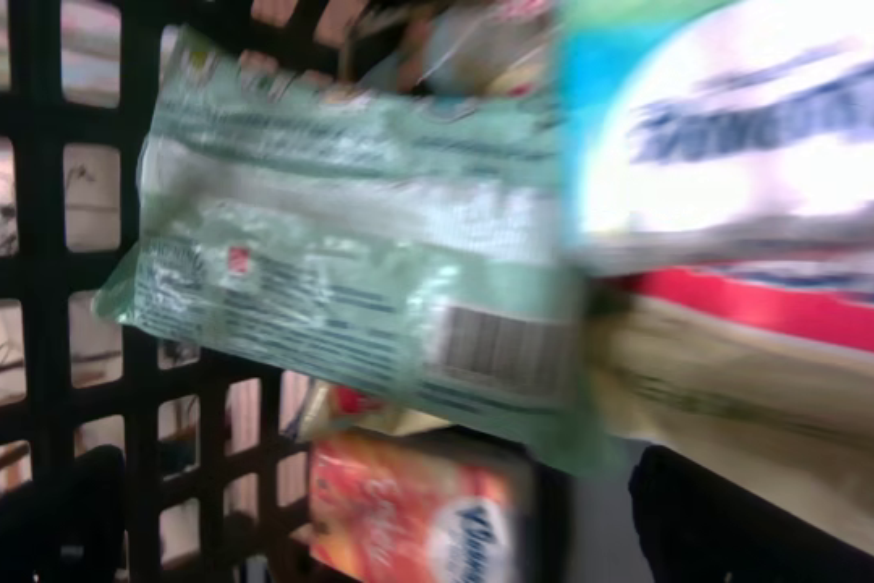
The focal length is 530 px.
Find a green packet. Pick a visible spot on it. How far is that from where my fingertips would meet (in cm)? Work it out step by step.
Where the fingertips would meet: pixel (369, 478), depth ≈ 9.5 cm
Green packet: pixel (343, 256), depth ≈ 9.9 cm
Forward = object depth − fingertip depth = 9.9 − 9.5 = 0.4 cm
Right of the fingertips ≈ -0.5 cm
Down from the fingertips ≈ -4.0 cm
Total distance = √(forward² + right² + down²) = √(0.4² + (-0.5)² + (-4.0)²) = 4.1 cm
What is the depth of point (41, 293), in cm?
12.2
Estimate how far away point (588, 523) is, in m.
0.158
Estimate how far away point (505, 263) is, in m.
0.086
